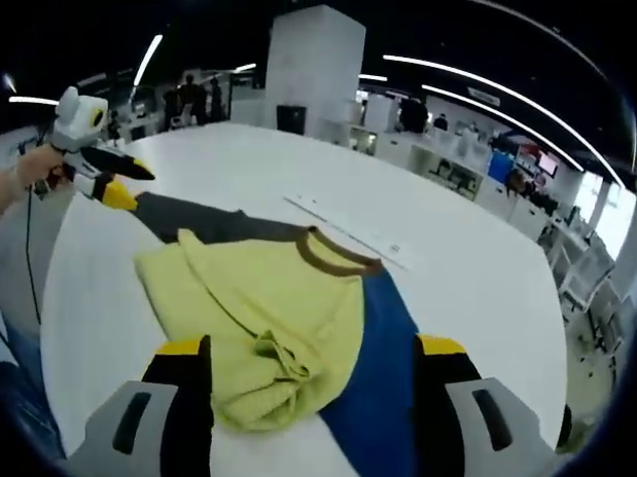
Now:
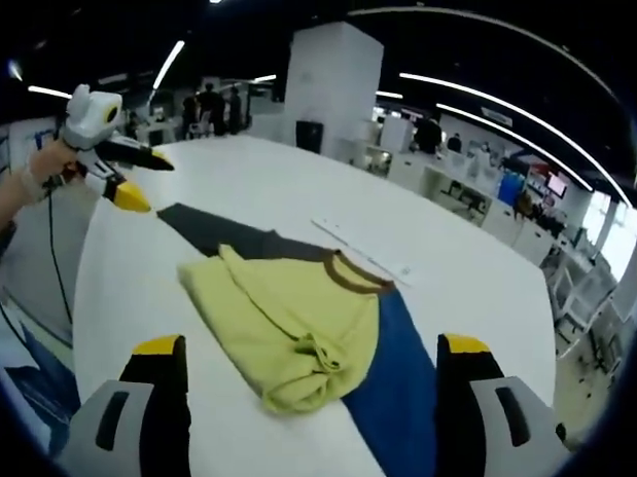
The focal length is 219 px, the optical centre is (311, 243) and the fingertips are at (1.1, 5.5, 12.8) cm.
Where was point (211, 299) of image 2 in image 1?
[163, 291]
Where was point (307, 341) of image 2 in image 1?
[265, 341]
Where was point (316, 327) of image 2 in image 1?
[283, 320]
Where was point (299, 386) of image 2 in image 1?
[260, 398]
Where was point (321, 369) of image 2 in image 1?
[286, 376]
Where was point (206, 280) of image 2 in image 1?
[160, 269]
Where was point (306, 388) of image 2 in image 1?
[267, 401]
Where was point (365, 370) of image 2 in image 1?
[347, 376]
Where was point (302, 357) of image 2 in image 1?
[262, 360]
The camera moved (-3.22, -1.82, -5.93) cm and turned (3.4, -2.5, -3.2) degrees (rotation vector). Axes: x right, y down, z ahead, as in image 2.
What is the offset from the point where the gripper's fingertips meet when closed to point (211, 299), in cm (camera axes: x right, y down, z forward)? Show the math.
Same point in image 1: (163, 291)
Lens distortion: too large to triangulate
Estimated depth: about 28.6 cm
Right of the camera: about -14.4 cm
Down from the camera: about 8.1 cm
From the fingertips = (right, down, depth) - fingertips = (-14.4, 8.1, 28.6) - (1.1, 5.5, 12.8) = (-15.5, 2.6, 15.8) cm
Between the fingers? no
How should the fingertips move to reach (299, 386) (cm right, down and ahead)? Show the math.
Same point in image 1: (260, 398)
Lens distortion: too large to triangulate
Estimated depth: about 19.7 cm
Right of the camera: about -1.2 cm
Down from the camera: about 15.2 cm
From the fingertips = (right, down, depth) - fingertips = (-1.2, 15.2, 19.7) - (1.1, 5.5, 12.8) = (-2.3, 9.7, 6.9) cm
Between the fingers? no
